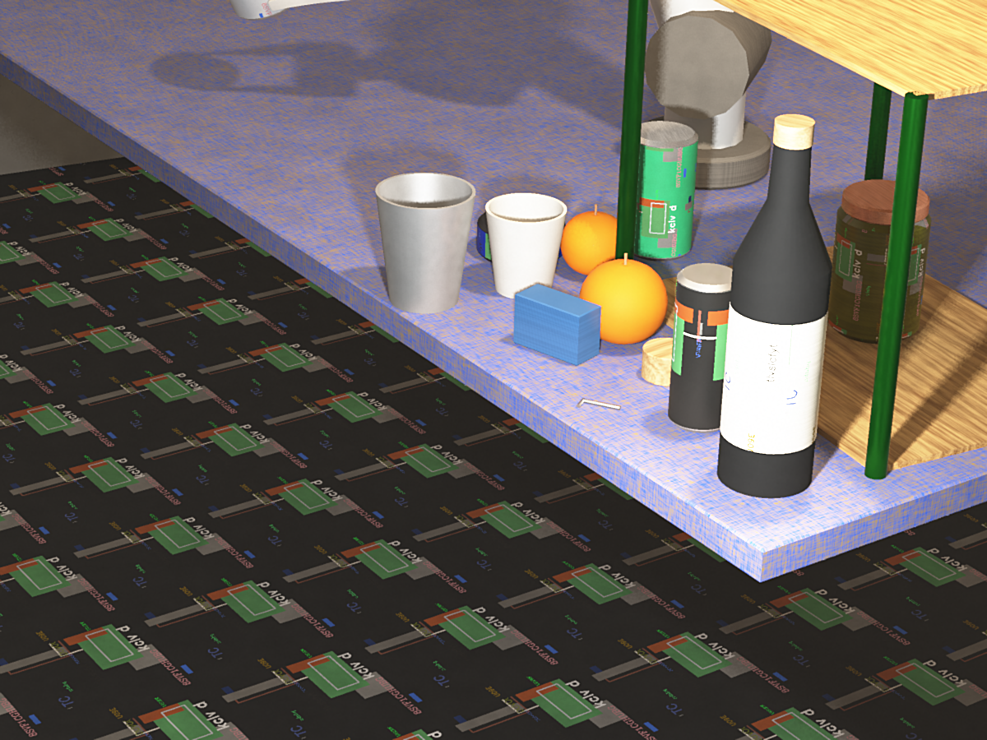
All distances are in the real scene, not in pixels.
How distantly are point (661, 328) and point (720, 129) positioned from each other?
38.8 centimetres

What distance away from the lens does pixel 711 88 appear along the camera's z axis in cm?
244.7

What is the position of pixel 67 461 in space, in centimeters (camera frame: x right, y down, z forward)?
(-64.6, 13.9, 364.7)

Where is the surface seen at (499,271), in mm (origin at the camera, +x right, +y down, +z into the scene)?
(6, -91, 2221)

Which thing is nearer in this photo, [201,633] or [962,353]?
[962,353]

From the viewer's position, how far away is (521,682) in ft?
10.284

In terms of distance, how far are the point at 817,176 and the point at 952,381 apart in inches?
19.81

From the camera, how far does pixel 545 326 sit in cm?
210.8

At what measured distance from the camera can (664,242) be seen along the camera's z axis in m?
2.304

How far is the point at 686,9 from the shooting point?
2440 millimetres

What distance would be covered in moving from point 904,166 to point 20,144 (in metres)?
3.156

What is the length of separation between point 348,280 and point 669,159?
324 millimetres

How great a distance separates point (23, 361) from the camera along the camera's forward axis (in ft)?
12.982

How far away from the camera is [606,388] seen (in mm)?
2062

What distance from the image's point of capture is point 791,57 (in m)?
2.890

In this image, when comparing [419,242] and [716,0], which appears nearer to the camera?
[716,0]

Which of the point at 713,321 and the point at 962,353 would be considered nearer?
the point at 713,321
